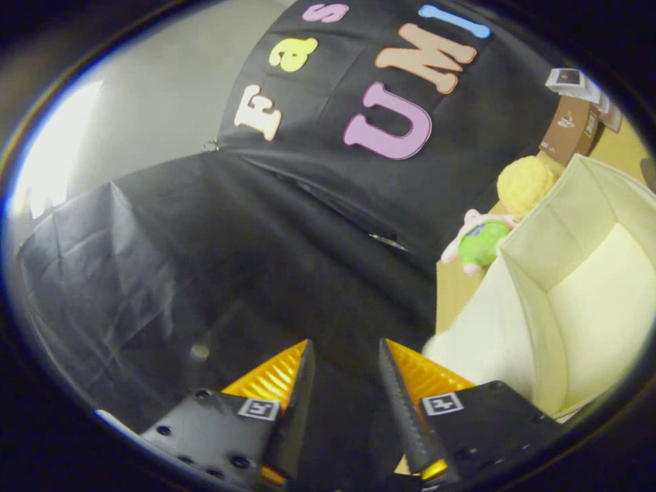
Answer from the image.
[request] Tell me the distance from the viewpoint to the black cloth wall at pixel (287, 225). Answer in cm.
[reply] That's 83 centimeters.
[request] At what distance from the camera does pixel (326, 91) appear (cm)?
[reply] About 71 centimeters.
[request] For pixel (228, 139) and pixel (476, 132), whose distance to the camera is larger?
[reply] Pixel (228, 139) is deeper.
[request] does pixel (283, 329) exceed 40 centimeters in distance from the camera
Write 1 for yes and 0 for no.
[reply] 1
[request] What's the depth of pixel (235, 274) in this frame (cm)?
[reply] About 63 centimeters from the camera.
